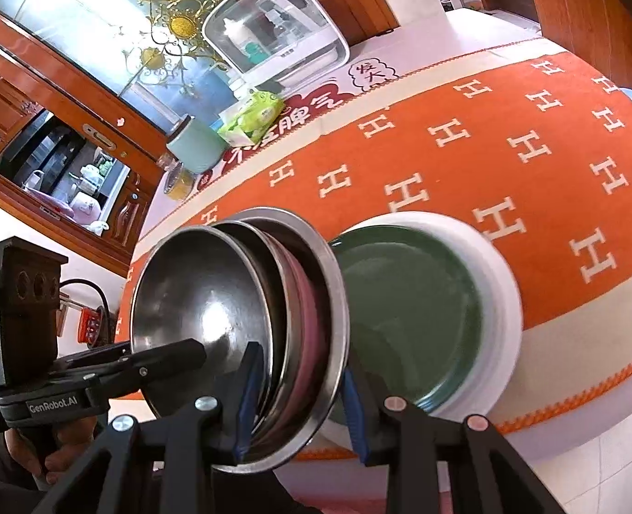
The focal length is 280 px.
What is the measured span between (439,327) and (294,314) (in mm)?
146

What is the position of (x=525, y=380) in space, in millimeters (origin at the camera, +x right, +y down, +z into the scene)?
(168, 92, 161)

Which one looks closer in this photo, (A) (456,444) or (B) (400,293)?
(A) (456,444)

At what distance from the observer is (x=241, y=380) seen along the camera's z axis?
0.088m

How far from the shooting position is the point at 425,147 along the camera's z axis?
320mm

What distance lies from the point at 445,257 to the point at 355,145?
0.790 feet

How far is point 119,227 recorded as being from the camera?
4.464ft

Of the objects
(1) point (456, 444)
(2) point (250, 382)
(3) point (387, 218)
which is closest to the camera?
(1) point (456, 444)

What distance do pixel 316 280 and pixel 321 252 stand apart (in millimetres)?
13

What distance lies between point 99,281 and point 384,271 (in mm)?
1680

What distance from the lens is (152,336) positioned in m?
0.160

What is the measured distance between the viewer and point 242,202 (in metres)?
0.471

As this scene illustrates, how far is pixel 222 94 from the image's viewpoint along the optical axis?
71.7 cm

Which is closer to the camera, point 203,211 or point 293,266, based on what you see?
point 293,266

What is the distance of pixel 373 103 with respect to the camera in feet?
1.376

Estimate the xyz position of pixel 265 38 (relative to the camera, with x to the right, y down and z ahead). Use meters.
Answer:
(-0.106, -0.512, 0.502)

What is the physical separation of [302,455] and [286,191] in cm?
35.2

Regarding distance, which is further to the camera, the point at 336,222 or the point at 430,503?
the point at 336,222

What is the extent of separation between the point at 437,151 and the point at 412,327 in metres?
0.220

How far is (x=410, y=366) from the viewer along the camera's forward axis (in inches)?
7.86

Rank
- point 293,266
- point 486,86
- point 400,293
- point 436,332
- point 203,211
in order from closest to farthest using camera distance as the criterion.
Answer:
point 293,266, point 436,332, point 400,293, point 486,86, point 203,211

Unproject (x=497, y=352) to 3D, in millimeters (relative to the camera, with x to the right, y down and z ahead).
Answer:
(136, 67, 169)

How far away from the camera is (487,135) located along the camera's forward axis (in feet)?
0.915
